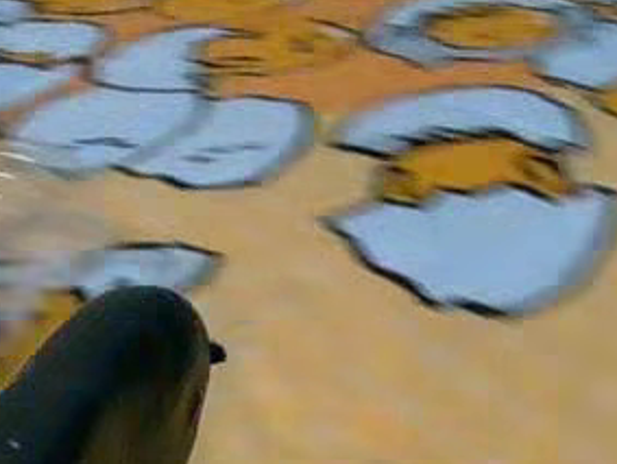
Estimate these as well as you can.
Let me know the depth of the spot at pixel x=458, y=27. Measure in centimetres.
69.9 centimetres
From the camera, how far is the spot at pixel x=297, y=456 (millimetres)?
295 millimetres
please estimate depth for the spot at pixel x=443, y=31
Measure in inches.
27.1 inches
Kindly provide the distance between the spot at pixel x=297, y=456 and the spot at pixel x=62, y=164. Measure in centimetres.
27.9 centimetres
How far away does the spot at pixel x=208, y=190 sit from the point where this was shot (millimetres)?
468 millimetres
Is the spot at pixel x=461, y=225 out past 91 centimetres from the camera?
No
